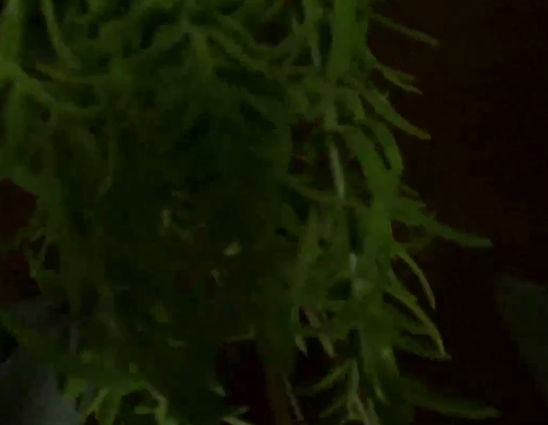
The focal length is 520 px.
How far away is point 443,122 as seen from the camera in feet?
0.891

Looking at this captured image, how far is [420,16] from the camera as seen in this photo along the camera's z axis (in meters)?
0.237

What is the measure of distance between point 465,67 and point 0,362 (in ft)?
0.775

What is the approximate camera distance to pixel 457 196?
0.301 metres

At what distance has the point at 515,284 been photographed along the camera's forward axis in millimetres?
101

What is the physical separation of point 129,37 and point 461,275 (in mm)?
263

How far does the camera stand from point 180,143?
0.258ft

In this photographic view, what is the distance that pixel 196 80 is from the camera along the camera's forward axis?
3.11 inches

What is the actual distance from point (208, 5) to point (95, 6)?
1.9 centimetres

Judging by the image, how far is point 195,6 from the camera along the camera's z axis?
0.271 feet

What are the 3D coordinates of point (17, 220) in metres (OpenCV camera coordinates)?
(-0.070, 0.003, 0.141)

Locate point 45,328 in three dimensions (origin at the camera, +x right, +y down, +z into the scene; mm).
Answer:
(-36, 18, 83)

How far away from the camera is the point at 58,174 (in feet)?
0.254

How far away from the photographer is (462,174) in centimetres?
28.9

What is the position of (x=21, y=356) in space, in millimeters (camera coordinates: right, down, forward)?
(-37, 21, 77)

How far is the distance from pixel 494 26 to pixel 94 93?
0.207 m
